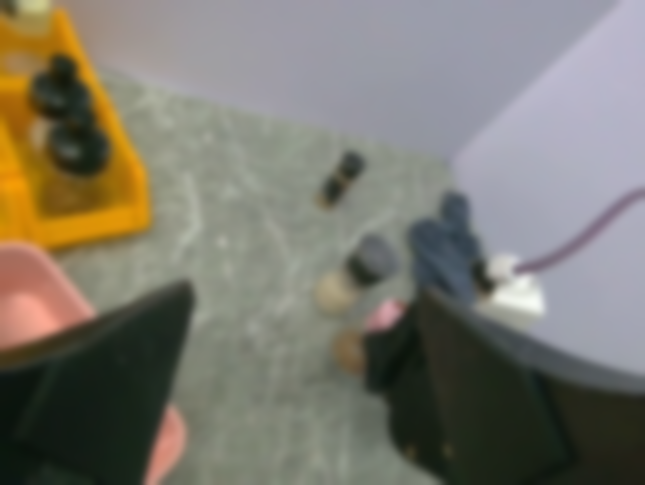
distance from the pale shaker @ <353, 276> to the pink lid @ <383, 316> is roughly 0.10 m
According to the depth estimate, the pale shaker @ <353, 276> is 0.49 m from the camera.
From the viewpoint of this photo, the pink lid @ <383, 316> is 0.41 m away.
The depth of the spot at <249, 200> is 0.60 m.
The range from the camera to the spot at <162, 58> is 0.61 m.
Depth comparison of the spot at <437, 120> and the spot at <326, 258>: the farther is the spot at <437, 120>.
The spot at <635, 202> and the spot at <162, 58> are 0.82 m apart.
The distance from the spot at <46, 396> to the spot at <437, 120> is 0.91 m.
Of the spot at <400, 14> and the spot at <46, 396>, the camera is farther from the spot at <400, 14>.
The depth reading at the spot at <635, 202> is 0.67 m.
